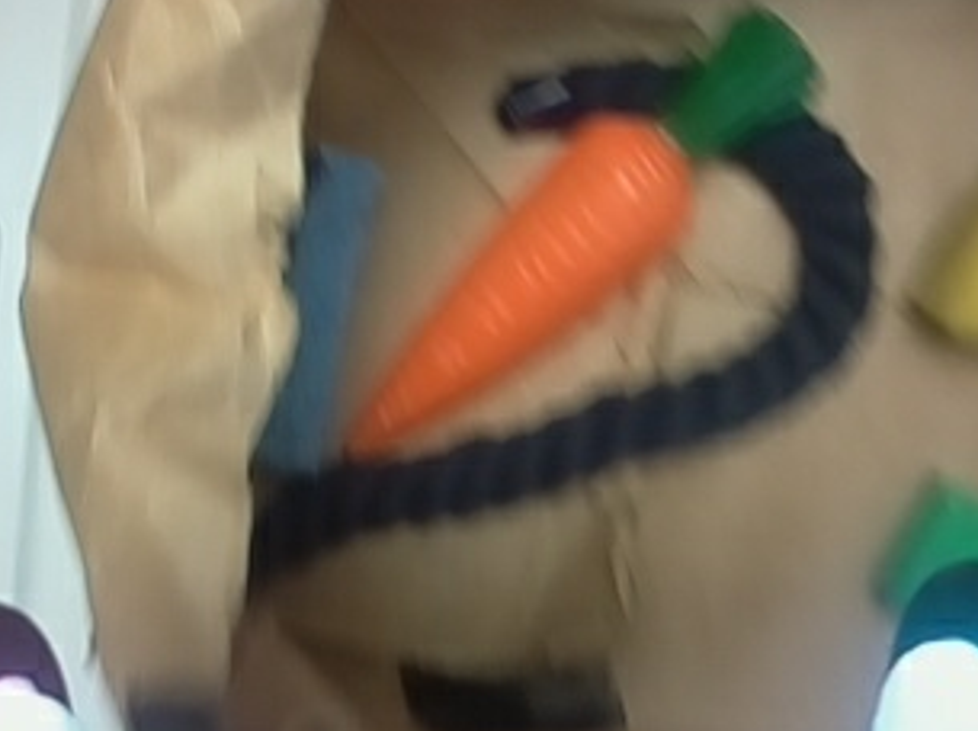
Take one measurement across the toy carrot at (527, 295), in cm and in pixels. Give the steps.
True size ≈ 12.0 cm
Edges: (391, 446), (776, 21)
Size in the image = √((776 - 391)² + (446 - 21)²) = 573 px
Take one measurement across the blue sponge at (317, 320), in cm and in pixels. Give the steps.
True size ≈ 6.9 cm
Edges: (291, 473), (347, 154)
Size in the image = √((347 - 291)² + (473 - 154)²) = 324 px
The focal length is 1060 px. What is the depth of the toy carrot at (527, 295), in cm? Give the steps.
Depth = focal length × true size / size in the image = 1060 × 12.0 / 573 = 22.2 cm
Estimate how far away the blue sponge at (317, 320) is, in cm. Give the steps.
Depth = focal length × true size / size in the image = 1060 × 6.9 / 324 = 22.6 cm
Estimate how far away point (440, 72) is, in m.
0.244
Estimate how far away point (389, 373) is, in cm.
23.6
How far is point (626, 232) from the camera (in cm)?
21.6
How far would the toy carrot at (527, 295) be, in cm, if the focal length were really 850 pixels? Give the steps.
Depth = focal length × true size / size in the image = 850 × 12.0 / 573 = 17.8 cm
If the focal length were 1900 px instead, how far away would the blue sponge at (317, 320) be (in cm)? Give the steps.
Depth = focal length × true size / size in the image = 1900 × 6.9 / 324 = 40.5 cm
